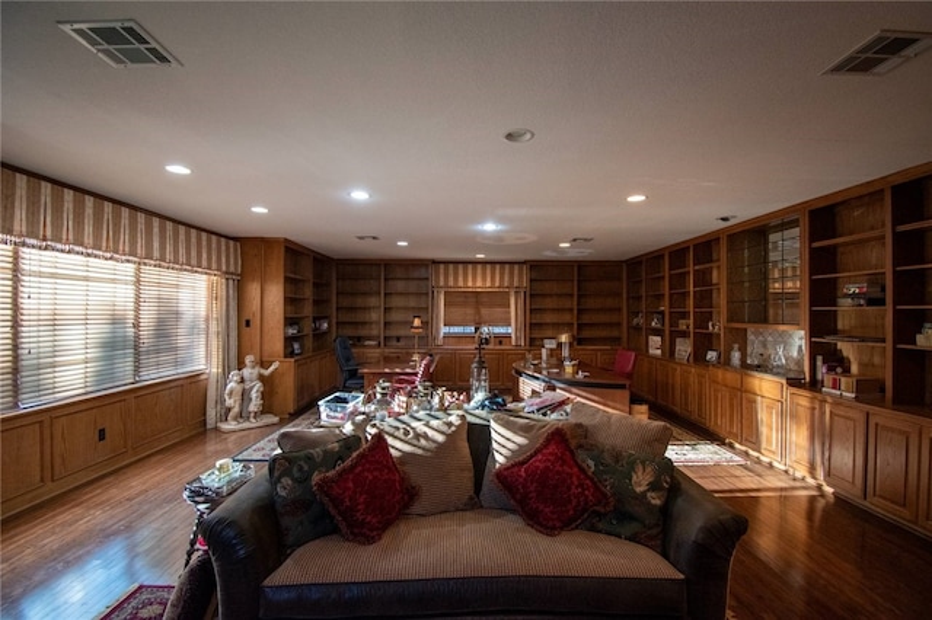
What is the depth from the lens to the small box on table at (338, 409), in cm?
329.9
